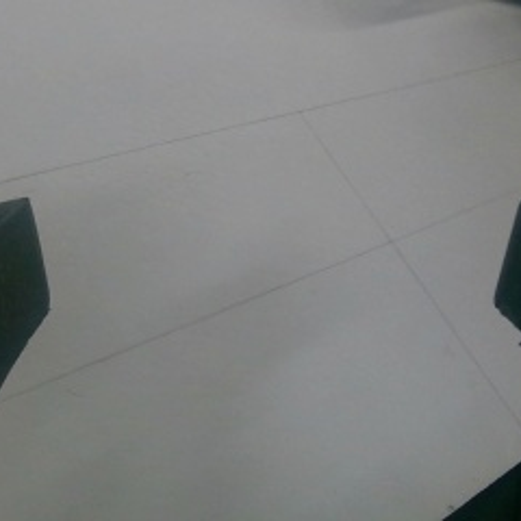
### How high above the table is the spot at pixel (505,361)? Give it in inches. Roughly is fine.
Its height is 0 inches.

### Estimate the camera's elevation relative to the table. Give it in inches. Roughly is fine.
The camera is at 7 inches.

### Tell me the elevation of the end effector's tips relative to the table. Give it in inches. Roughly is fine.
The tips are 4 inches up.

